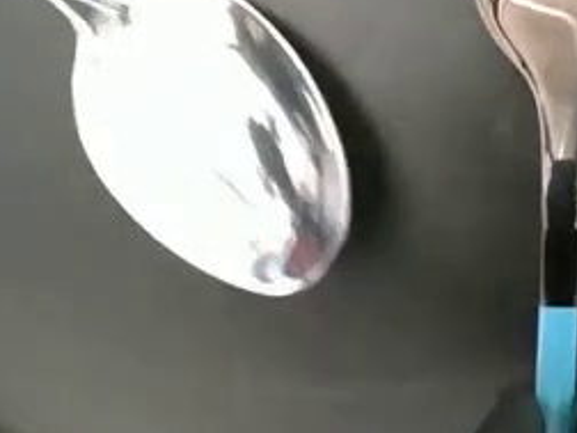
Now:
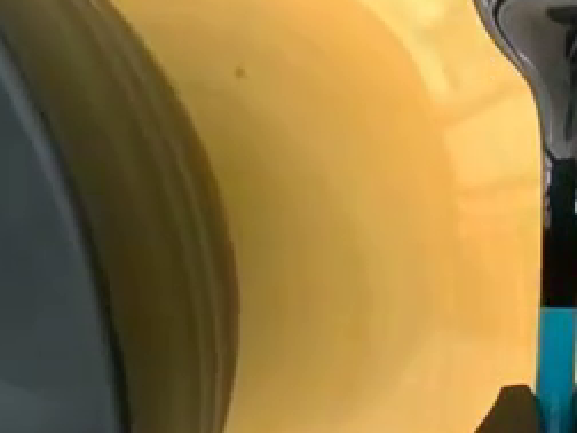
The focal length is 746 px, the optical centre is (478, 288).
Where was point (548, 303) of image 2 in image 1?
moved
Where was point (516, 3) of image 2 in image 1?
moved
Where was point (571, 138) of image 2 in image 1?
moved
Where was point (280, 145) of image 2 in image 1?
out of view
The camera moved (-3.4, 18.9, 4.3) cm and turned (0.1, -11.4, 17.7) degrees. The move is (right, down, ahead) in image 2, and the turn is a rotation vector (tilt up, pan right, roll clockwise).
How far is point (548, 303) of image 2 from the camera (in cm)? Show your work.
In image 1: it moved, so can't triangulate
Depth ≈ 9.7 cm
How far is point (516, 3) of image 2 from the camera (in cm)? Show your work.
In image 1: it moved, so can't triangulate
Depth ≈ 8.9 cm
